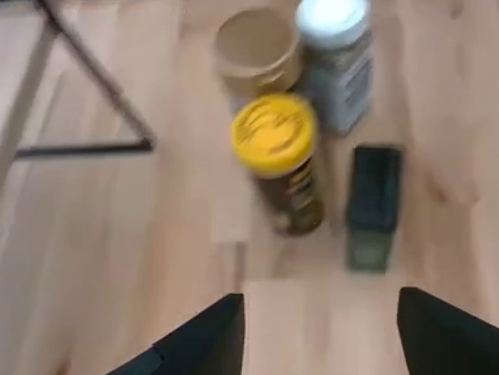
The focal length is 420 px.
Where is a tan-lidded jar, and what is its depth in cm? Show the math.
Location: (259, 60)
Endpoints: (217, 69), (298, 38)
Size in pixels = sqrt((298 - 217)^2 + (69 - 38)^2) = 87 px
Physical size: about 5.4 cm
Distance = focal length * physical size / size in pixels = 420 * 5.4 / 87 = 26.1 cm
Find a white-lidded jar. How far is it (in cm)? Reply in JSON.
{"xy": [349, 28], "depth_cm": 26.6}
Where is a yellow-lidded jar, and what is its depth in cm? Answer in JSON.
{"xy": [273, 126], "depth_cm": 24.2}
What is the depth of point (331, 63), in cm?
28.8
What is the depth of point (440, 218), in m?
0.321
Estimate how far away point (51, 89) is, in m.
0.436
